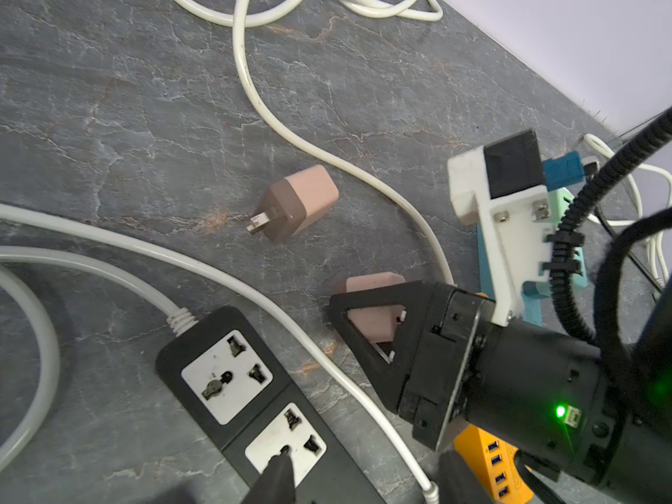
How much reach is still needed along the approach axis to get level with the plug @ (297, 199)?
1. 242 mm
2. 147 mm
2
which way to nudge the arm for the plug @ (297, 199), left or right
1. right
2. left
2
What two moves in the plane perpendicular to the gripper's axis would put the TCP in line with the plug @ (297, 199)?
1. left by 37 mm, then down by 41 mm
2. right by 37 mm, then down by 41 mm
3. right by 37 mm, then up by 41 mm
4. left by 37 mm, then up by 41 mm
4
